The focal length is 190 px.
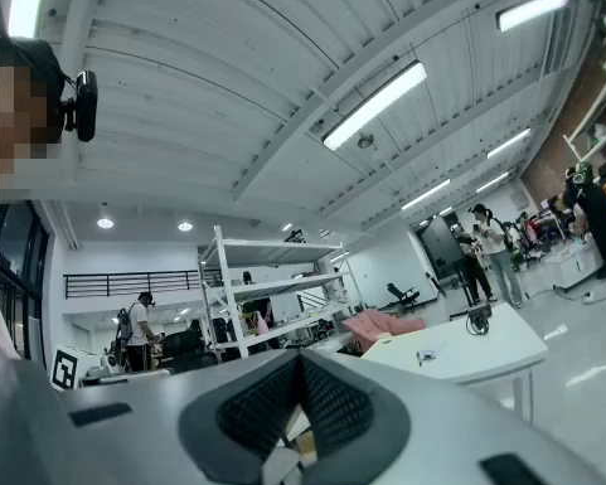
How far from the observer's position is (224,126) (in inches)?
63.44

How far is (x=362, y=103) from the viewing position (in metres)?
1.47

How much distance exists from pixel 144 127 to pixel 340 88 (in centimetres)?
174.5

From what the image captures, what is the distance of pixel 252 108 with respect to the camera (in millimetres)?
1551

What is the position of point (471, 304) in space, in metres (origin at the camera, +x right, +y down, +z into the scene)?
(2.803, 0.968, 2.437)

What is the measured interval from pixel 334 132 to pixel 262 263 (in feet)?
5.75

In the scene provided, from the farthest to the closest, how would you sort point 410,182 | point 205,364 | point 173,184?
point 410,182 → point 173,184 → point 205,364

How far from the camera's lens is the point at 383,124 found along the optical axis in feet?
7.09

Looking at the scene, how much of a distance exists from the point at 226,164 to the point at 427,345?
242.8cm

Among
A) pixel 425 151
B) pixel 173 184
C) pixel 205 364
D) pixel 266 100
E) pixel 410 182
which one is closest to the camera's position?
pixel 205 364

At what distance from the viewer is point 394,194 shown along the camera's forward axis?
420.3 cm

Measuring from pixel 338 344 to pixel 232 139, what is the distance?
2495mm

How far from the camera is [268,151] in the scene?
197.4 cm

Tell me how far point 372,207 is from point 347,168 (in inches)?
77.12

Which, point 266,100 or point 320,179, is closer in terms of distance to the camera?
point 266,100

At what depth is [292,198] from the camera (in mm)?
3176

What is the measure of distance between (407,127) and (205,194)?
113.29 inches

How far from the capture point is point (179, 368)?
1167 millimetres

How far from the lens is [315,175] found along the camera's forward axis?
9.251 feet

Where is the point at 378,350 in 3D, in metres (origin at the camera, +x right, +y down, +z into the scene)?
(0.442, 0.619, 0.952)

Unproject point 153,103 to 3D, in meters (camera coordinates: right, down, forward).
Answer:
(-1.199, -1.156, 1.107)

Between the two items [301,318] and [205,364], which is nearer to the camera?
[205,364]

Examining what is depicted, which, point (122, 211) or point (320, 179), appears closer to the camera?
point (320, 179)
